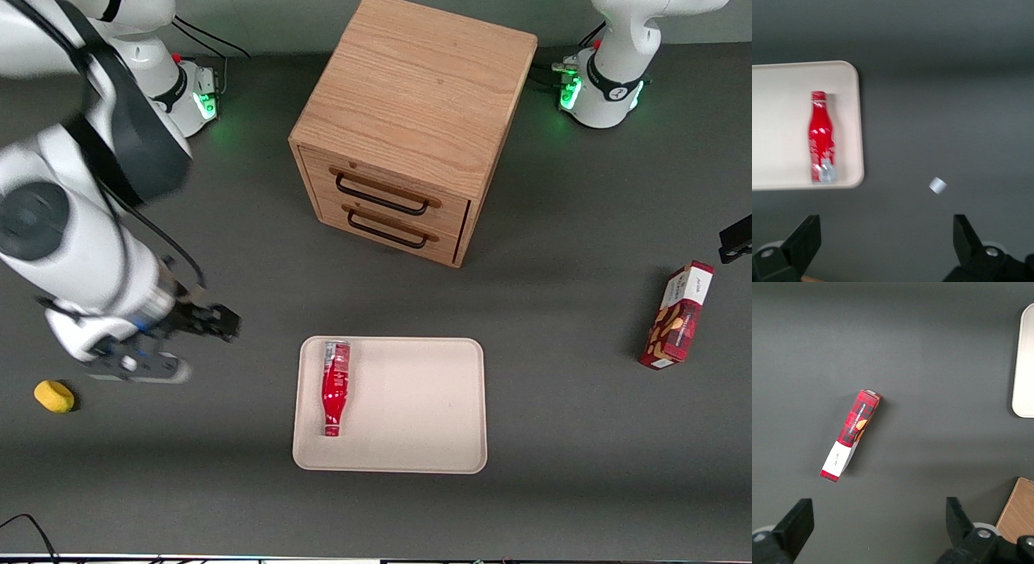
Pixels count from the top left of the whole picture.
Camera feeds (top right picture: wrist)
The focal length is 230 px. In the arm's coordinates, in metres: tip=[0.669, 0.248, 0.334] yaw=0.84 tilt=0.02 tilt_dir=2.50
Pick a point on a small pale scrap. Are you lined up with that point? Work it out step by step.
Small pale scrap: pixel (937, 185)
Going straight down, the gripper lands at: (895, 149)
Error right in the picture: about 0.093 m
Error up in the picture: about -0.084 m
Picture right, in the arm's axes = (cos(yaw), sin(yaw)) = (cos(0.84), sin(0.84)) = (0.667, 0.745)
Picture up, in the arm's axes = (-sin(yaw), cos(yaw)) = (-0.745, 0.667)
Move = error right * picture right + error up * picture up = 0.093 * (0.667, 0.745) + (-0.084) * (-0.745, 0.667) = (0.125, 0.013) m
New position = tip + move = (0.669, 0.248) + (0.125, 0.013) = (0.794, 0.261) m
Distance to move = sqrt(0.125^2 + 0.013^2) = 0.126 m
Lined up (within 0.02 m)? 0.126 >= 0.02, so no
